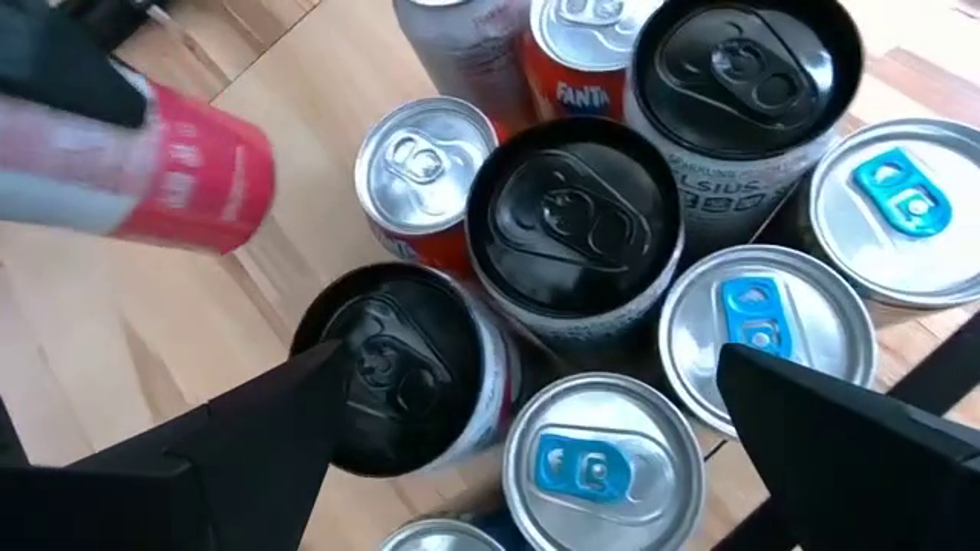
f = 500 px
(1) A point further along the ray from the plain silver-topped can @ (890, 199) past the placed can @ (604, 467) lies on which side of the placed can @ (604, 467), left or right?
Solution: Left
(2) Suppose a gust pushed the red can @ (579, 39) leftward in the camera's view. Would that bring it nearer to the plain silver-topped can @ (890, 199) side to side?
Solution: No
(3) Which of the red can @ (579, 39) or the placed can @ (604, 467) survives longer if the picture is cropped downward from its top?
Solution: The placed can
